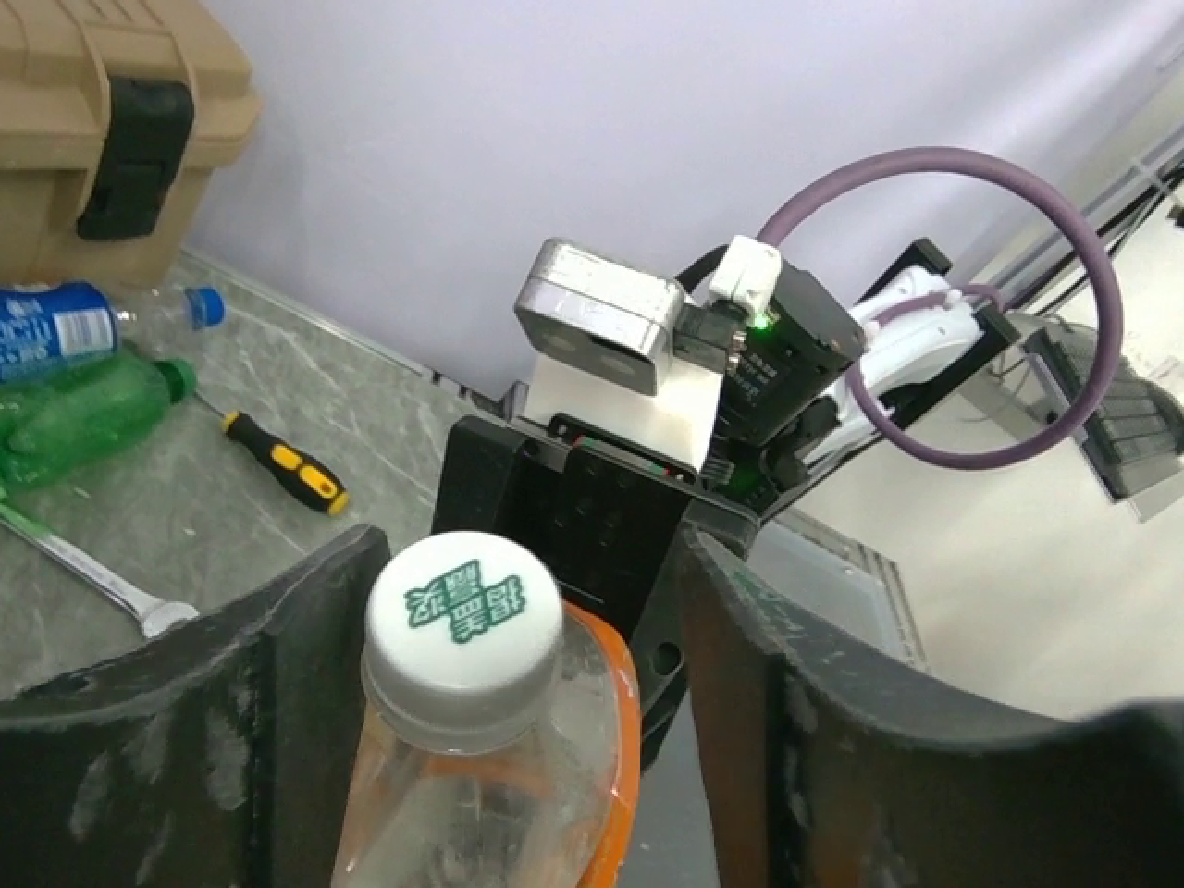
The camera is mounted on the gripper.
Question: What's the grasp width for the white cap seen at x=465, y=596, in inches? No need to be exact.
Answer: around 1 in

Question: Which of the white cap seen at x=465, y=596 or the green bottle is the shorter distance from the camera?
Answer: the white cap

